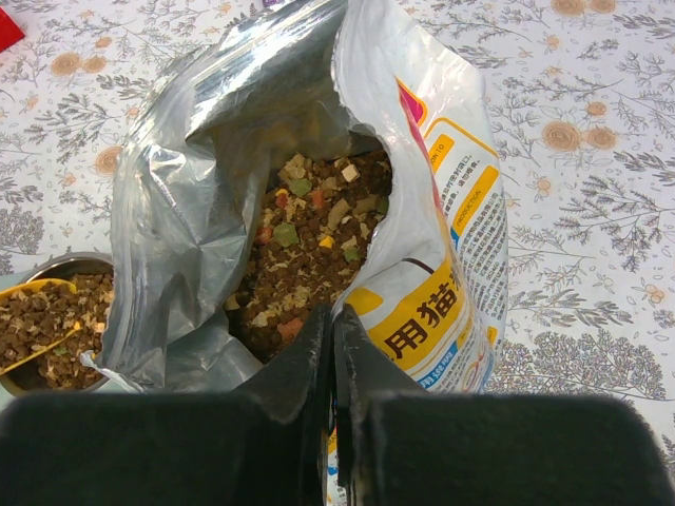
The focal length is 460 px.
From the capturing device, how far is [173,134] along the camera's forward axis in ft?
0.740

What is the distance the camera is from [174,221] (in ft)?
0.746

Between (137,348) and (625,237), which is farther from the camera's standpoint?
(625,237)

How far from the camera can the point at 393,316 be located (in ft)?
0.516

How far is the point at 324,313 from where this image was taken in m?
0.134

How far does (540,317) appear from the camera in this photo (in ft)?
1.343

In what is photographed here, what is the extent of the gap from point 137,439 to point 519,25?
64.3 centimetres

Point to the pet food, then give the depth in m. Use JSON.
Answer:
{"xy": [305, 236], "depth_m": 0.322}

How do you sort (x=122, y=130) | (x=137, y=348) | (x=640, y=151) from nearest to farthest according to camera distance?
(x=137, y=348) < (x=640, y=151) < (x=122, y=130)

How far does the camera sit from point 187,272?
0.747ft

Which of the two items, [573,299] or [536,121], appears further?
[536,121]

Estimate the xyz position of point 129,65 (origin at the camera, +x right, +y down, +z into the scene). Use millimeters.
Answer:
(-265, -238, 578)

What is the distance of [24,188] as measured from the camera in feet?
1.678

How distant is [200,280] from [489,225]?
0.496 feet

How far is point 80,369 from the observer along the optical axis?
1.253 feet

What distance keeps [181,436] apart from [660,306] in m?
0.480

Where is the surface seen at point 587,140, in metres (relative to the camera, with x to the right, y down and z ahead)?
(0.264, -0.119, 0.481)

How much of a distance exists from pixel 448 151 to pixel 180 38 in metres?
0.512
